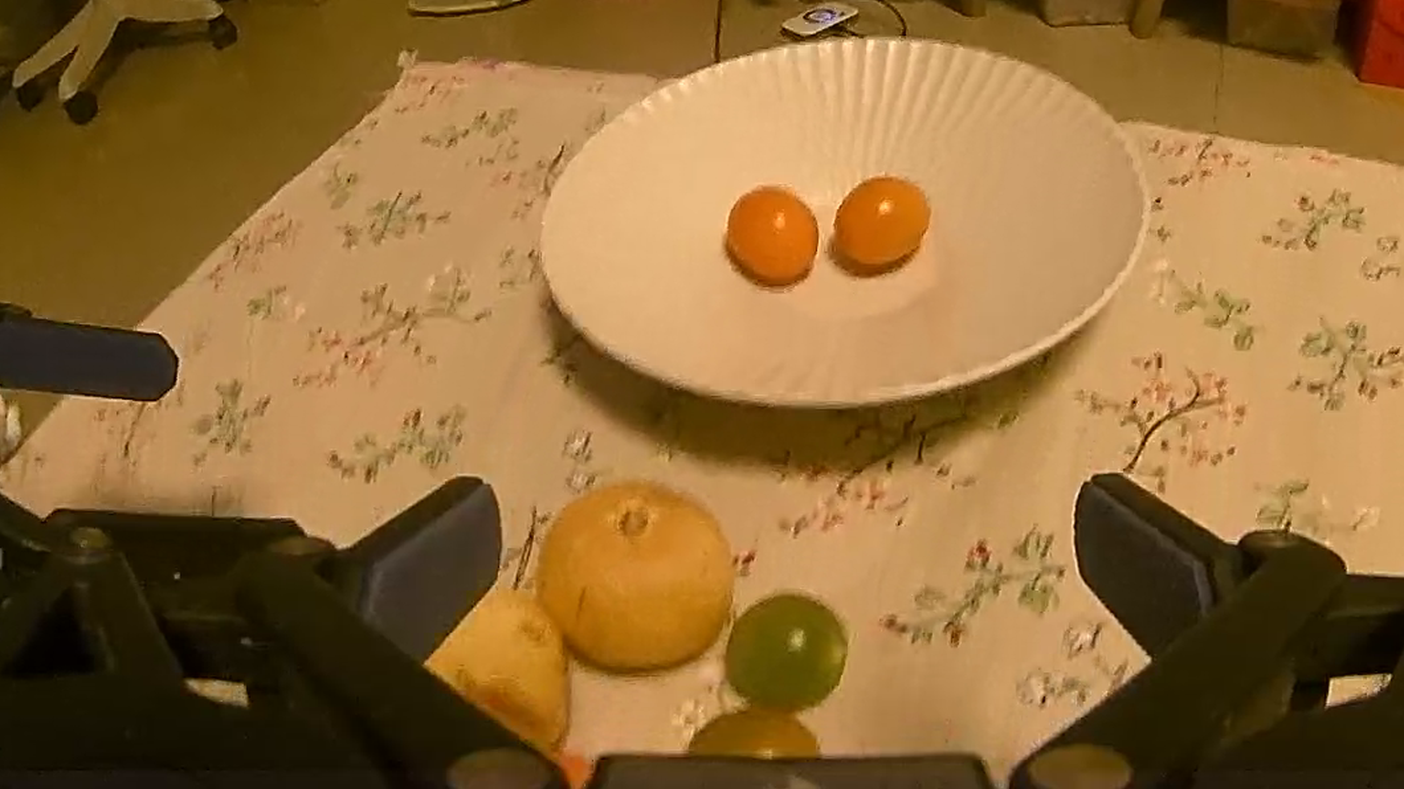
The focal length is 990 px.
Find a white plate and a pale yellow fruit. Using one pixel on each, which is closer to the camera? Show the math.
White plate: pixel (1027, 171), depth ≈ 36.7 cm
Pale yellow fruit: pixel (636, 572), depth ≈ 23.3 cm
Compare the depths: 23.3 < 36.7
Closer: pale yellow fruit
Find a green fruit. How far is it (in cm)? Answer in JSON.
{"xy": [783, 661], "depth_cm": 22.9}
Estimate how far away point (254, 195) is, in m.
1.174
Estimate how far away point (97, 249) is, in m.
1.129
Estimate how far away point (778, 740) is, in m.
0.208
